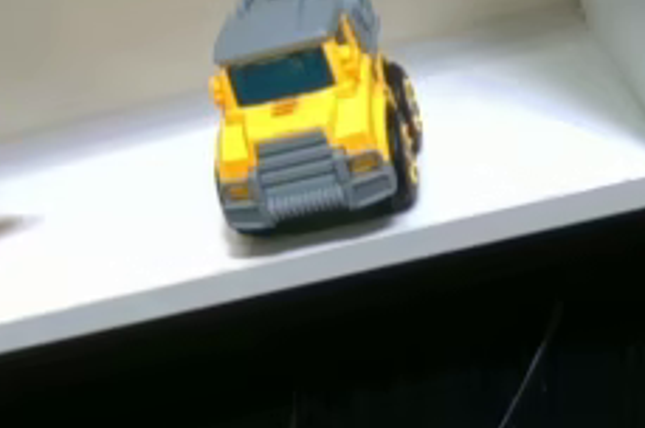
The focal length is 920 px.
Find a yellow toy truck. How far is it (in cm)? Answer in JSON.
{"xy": [319, 139], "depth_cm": 28.1}
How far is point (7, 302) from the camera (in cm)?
32.1
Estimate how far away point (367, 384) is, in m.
0.396
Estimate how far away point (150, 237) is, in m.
0.339
